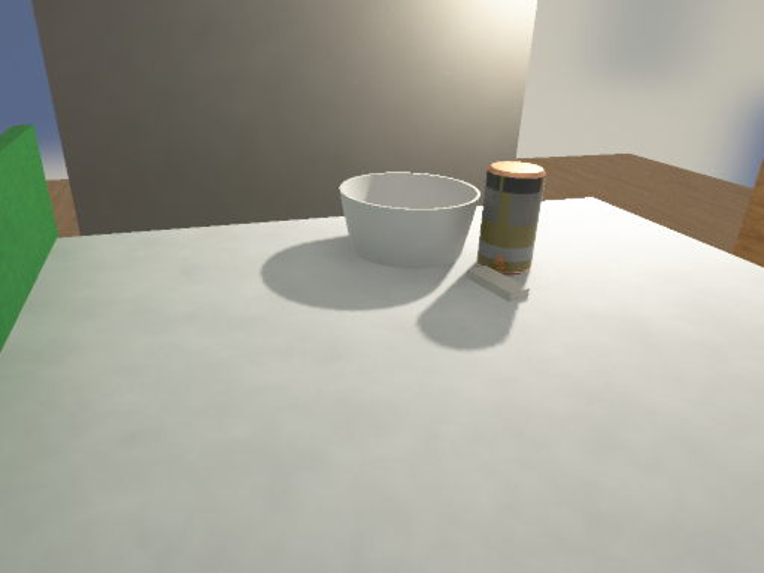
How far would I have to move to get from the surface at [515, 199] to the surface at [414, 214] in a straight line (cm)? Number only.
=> 11.3
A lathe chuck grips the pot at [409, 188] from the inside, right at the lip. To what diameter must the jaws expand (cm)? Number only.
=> 16.9
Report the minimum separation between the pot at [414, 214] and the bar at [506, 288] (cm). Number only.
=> 3.9
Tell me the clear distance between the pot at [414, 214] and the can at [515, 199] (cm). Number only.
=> 0.8
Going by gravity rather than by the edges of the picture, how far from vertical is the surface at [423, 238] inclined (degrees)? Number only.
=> 12
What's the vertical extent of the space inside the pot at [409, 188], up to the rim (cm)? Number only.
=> 7.6
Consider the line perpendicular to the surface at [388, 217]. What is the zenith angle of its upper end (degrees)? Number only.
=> 80
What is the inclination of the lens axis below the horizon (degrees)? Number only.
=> 25
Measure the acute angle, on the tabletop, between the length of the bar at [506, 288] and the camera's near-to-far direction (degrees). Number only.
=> 33
